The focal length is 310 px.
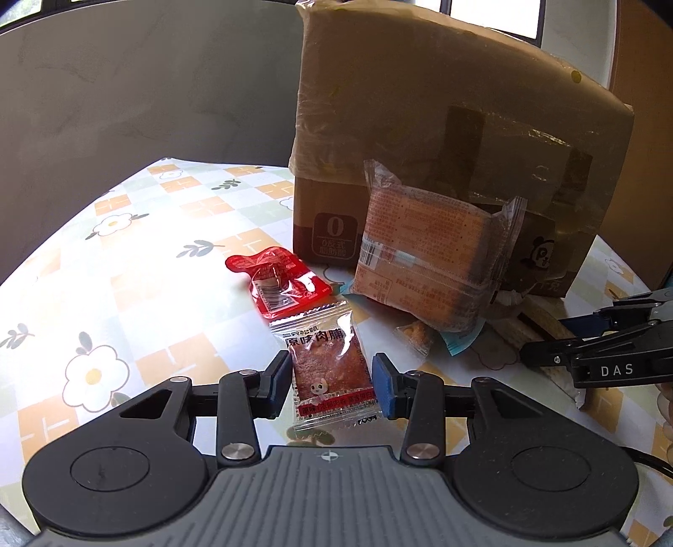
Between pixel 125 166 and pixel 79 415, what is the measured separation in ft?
3.435

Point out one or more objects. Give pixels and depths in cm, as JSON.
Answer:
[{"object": "tiny snack", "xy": [414, 334], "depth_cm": 21.2}, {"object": "flowered table", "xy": [125, 261], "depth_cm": 27.2}, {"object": "brown box", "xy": [442, 160], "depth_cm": 21.2}, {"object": "orange pack", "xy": [425, 256], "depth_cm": 19.2}, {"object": "meat packet", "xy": [326, 370], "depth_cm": 15.0}, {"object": "red packet", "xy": [279, 279], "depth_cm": 26.0}]

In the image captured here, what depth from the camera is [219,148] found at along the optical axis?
3.670 ft

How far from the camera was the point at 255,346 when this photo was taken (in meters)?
0.211

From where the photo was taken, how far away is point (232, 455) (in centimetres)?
6.1

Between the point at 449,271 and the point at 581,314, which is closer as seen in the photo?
the point at 449,271

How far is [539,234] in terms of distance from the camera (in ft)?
0.777

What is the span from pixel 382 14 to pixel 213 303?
0.251 meters

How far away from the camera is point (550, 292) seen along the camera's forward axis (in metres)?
0.275

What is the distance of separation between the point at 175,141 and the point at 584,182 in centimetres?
118.6

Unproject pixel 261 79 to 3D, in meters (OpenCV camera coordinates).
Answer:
(-0.284, -0.828, 1.075)

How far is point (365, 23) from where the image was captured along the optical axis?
157 mm

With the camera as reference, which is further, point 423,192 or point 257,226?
point 257,226

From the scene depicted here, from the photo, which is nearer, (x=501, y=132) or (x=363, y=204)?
(x=501, y=132)

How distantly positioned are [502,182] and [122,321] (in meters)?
0.323

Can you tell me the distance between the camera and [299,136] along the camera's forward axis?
0.220 meters

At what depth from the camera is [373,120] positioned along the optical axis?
202mm

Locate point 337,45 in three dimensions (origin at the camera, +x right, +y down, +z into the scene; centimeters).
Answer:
(0.5, -16.2, 17.1)
